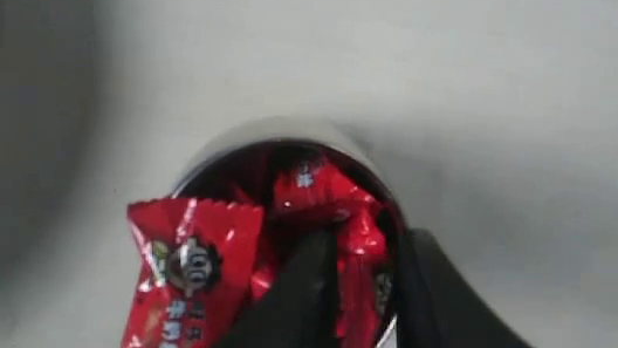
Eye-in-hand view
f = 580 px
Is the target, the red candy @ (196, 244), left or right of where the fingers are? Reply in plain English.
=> The red candy @ (196, 244) is positioned to the gripper's left.
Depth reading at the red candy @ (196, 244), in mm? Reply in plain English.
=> In this image, the depth of the red candy @ (196, 244) is roughly 132 millimeters.
